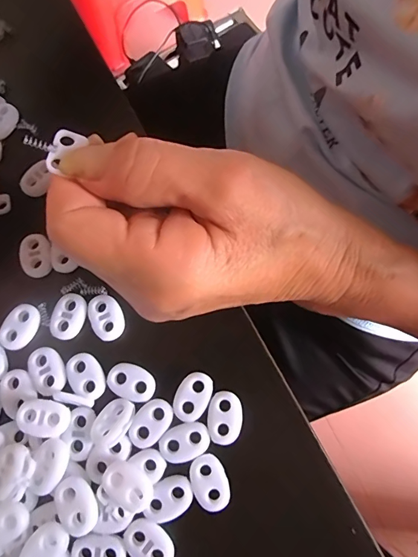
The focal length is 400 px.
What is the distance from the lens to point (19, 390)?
7.31 inches

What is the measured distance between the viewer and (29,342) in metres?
0.194

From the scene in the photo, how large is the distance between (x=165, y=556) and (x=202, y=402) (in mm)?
63

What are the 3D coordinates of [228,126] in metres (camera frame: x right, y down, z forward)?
(0.019, -0.144, 0.382)

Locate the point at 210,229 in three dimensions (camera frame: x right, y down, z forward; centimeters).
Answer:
(0.1, -1.6, 13.6)

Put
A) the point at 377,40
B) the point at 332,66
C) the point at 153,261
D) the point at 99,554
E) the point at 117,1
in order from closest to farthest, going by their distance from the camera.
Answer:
the point at 153,261 < the point at 99,554 < the point at 377,40 < the point at 332,66 < the point at 117,1

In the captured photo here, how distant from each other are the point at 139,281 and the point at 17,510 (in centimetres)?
11.6

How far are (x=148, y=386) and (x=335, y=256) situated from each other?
0.101 metres

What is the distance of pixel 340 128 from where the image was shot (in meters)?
0.256

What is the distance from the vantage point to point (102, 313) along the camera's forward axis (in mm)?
194

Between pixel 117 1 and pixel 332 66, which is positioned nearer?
pixel 332 66

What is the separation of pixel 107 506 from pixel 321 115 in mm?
251

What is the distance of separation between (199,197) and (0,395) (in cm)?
13.5

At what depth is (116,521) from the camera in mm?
170

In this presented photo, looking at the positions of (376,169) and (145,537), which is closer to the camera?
(145,537)

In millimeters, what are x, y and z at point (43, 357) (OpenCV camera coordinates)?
(-79, 38, 192)

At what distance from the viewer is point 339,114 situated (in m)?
0.250

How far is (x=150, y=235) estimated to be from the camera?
0.435 ft

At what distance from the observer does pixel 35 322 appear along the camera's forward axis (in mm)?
195

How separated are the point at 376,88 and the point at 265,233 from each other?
11.9 centimetres

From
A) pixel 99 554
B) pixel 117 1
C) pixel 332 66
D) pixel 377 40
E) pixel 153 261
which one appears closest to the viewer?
pixel 153 261

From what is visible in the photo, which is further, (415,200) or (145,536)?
(415,200)

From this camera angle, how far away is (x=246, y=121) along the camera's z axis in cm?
34.1
